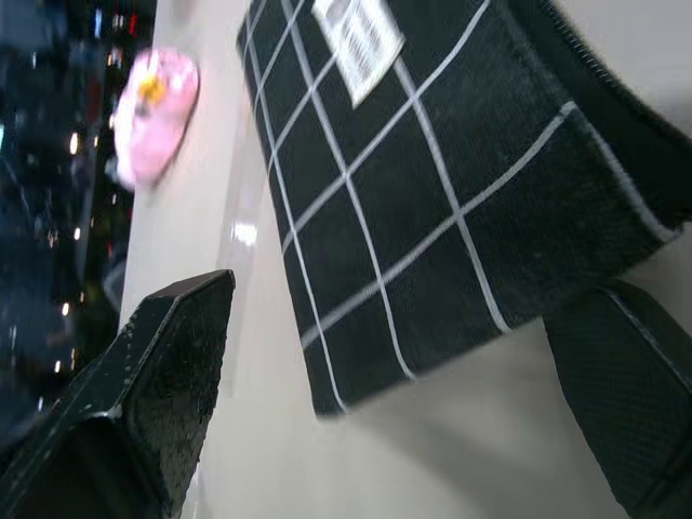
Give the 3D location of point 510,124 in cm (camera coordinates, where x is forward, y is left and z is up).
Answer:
(8.3, -3.2, 2.7)

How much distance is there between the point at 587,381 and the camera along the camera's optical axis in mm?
74

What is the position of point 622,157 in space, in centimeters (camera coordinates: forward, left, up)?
(6.9, -4.5, 1.7)

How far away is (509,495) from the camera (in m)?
0.096

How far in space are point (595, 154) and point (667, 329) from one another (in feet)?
0.099

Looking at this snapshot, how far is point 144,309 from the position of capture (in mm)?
71

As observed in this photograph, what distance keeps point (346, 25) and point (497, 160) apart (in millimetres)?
91

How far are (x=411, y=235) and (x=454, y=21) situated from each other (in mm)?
52

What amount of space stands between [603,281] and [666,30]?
47mm

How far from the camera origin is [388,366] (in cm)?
12.2

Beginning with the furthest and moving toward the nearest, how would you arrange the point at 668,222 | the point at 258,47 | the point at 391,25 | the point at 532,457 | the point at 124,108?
the point at 124,108, the point at 258,47, the point at 391,25, the point at 532,457, the point at 668,222

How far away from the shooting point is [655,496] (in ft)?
0.204

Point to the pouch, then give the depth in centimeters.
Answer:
[433,207], 10.3 centimeters

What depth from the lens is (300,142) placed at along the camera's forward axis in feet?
0.571

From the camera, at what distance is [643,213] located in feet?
0.222

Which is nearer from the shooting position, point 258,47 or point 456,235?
point 456,235

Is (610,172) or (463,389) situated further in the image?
(463,389)

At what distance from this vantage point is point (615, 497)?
2.81 inches
